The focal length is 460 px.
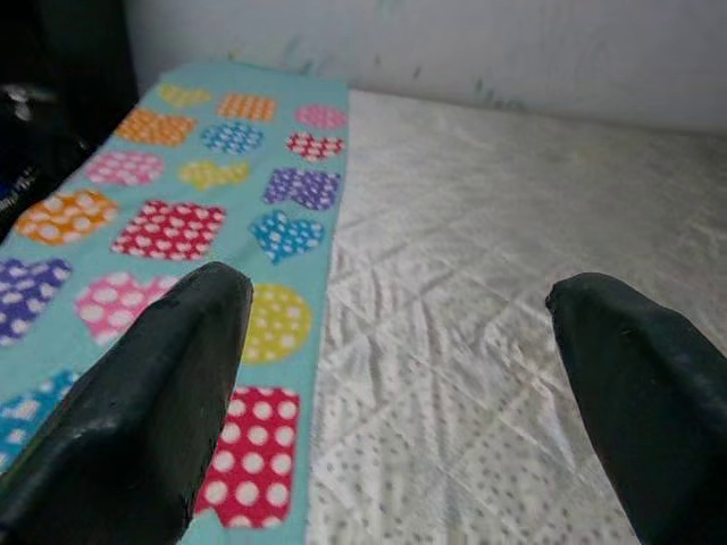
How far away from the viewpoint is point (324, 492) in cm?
45.7

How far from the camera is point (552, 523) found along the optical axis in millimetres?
462

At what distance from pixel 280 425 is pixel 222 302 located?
451 mm

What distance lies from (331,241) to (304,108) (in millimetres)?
545

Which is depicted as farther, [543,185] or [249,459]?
[543,185]

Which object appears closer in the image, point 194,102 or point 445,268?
point 445,268

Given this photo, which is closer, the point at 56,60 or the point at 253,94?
the point at 56,60

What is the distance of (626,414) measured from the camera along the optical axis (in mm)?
75

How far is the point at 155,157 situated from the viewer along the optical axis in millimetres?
881

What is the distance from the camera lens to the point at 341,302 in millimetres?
662

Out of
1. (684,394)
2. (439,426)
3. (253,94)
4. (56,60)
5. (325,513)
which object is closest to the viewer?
(684,394)

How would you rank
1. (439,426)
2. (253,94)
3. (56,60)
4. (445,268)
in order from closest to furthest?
(439,426) < (445,268) < (56,60) < (253,94)

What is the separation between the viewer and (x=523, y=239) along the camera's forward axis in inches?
33.73

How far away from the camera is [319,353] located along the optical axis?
588 mm

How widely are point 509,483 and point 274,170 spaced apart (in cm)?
68.0

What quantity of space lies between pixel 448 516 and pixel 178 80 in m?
1.153

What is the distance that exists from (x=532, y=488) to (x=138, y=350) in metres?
0.520

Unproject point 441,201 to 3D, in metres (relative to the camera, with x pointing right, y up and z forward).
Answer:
(0.154, 0.135, 0.921)

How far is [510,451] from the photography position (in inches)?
20.40

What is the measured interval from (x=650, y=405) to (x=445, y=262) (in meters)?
0.708

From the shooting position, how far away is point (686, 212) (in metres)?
1.038

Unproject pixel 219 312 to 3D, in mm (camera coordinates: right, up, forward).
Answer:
(-26, -8, 83)

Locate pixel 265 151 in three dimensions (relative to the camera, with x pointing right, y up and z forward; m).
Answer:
(-0.205, 0.246, 0.965)
